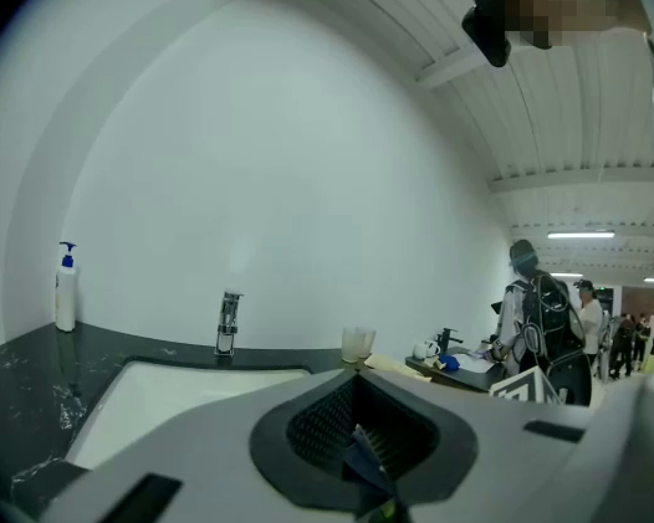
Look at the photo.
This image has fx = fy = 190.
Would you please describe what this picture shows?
A wide-angle view shows a dark countertop with a white sink, a metal faucet, a pump bottle and cups against a white wall, with another robot-like machine and several people in the background on the right.
If I'm looking through this camera, how far away is the faucet at (226, 324)? Answer in a sentence.
The distance from the camera to the faucet at (226, 324) is 45.0 centimeters.
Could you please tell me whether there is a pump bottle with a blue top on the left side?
Yes, there is.
What's the distance from my viewpoint to the surface at (367, 350)? Answer in a sentence.
The range from the camera to the surface at (367, 350) is 58.3 centimeters.
camera to the surface at (303, 123) distance pls
Answer in a sentence.
The estimated depth of the surface at (303, 123) from the camera is 64.5 centimeters.
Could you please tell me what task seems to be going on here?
The robot or gripper seems to be working at a counter with a sink, though the exact task isn't clear.
